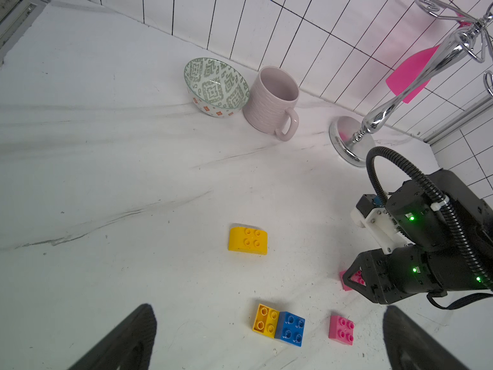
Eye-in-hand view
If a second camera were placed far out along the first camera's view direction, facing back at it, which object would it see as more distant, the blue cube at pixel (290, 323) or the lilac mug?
the blue cube

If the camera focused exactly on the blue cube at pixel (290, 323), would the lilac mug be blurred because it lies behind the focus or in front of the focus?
behind the focus

